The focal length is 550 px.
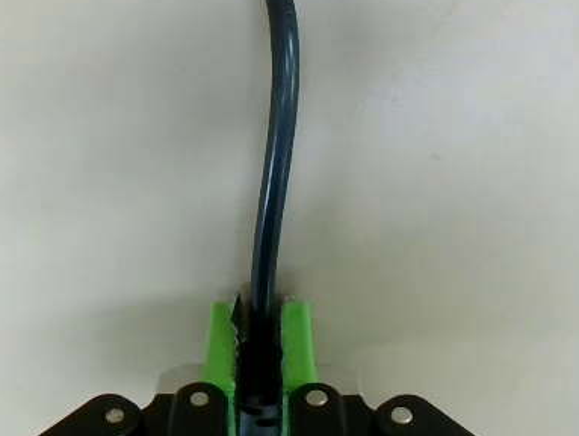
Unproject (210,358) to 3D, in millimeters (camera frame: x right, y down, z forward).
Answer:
(-17, 32, 120)

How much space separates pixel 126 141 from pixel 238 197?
35 mm

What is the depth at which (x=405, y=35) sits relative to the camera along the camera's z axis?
136mm

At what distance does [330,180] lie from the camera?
0.487 ft

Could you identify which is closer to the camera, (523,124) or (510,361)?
(523,124)

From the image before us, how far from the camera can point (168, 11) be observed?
13.6 centimetres

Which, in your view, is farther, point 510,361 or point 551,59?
point 510,361

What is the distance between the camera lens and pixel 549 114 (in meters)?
0.139

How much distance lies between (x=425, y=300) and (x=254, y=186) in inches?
2.37

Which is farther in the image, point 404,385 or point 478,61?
point 404,385

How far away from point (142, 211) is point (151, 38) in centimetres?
4.9

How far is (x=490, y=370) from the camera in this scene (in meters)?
0.164

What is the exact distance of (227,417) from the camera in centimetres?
10.1

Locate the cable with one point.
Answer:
(278, 82)

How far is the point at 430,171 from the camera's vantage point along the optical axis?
0.146 m

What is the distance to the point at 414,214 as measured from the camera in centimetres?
15.0

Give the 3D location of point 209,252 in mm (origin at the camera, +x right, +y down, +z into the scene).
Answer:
(-23, 10, 157)
